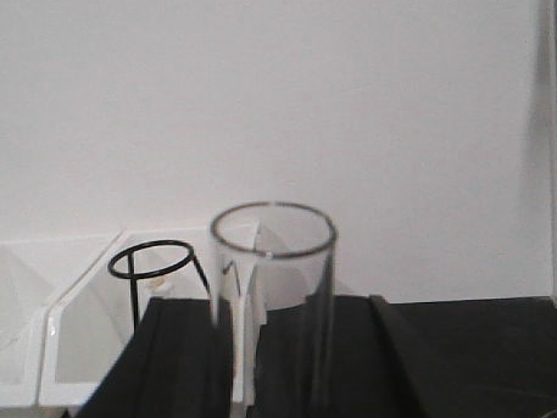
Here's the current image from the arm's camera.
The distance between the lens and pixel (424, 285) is sixty-eight centimetres.
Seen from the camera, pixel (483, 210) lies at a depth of sixty-four centimetres.
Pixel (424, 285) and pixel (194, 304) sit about sixty centimetres from each other.
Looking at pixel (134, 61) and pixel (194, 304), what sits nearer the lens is pixel (194, 304).
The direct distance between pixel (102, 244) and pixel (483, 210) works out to forty-one centimetres.
